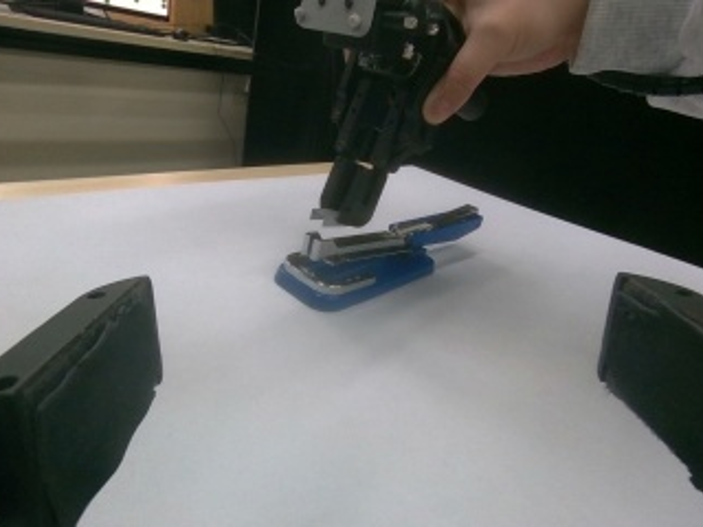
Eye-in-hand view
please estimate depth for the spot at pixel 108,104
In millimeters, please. 1516 mm.
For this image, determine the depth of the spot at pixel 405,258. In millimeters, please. It's about 377 mm away.
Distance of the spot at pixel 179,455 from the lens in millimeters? It's about 181 mm away.
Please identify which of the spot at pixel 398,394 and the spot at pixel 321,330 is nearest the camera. The spot at pixel 398,394 is the nearer one.
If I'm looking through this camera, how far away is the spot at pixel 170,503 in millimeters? Close to 162 mm.
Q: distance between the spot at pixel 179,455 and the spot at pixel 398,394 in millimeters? Just about 111 mm.
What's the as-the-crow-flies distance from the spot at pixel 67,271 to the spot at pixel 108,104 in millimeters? It comes to 1483 mm.
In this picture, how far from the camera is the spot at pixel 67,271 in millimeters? 279 mm from the camera.
